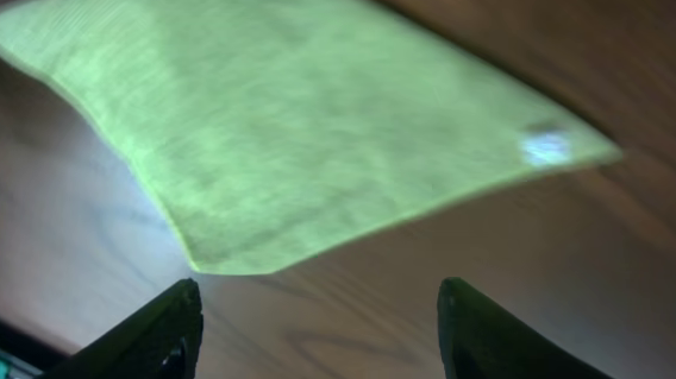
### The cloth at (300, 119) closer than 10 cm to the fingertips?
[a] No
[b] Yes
a

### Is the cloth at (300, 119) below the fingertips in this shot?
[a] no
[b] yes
a

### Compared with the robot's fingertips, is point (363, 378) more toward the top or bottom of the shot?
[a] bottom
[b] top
a

